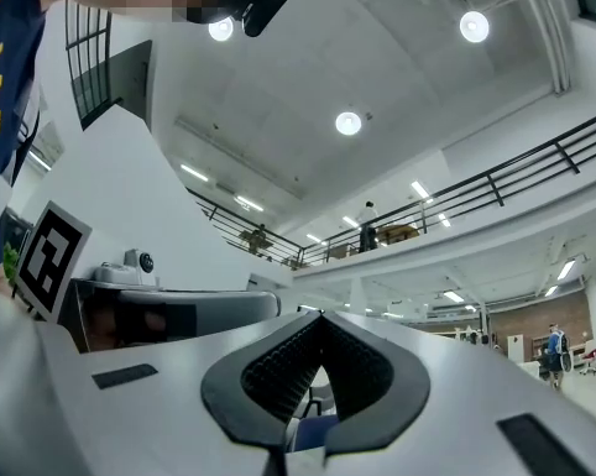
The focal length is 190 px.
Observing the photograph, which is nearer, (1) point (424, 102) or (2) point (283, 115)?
(1) point (424, 102)

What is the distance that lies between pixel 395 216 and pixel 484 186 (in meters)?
1.823

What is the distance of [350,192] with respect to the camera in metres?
4.724

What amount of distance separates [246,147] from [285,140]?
131.8 centimetres

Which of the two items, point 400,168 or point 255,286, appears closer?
point 400,168

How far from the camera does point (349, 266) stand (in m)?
3.740

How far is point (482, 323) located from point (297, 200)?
6148 millimetres

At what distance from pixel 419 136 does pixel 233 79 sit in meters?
4.747

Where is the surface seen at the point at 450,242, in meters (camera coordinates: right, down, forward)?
(2.103, 0.109, 2.101)

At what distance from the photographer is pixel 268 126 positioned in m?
4.655

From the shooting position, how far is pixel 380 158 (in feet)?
13.407

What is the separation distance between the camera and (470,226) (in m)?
1.871

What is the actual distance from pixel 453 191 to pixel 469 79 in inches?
110.25

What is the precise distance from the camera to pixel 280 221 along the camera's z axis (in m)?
7.311

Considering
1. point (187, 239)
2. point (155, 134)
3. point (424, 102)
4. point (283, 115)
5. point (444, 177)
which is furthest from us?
point (155, 134)

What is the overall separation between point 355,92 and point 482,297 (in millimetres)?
6039

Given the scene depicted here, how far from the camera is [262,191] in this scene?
21.879 feet

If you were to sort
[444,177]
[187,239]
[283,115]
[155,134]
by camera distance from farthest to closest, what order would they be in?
[155,134], [283,115], [444,177], [187,239]

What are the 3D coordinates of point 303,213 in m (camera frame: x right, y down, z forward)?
(0.182, -0.836, 6.310)

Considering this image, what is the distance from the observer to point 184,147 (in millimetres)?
5735

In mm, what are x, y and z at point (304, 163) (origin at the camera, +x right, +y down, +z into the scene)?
(176, -2247, 5395)

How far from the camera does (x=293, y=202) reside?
677.8cm

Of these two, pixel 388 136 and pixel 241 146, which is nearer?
pixel 388 136
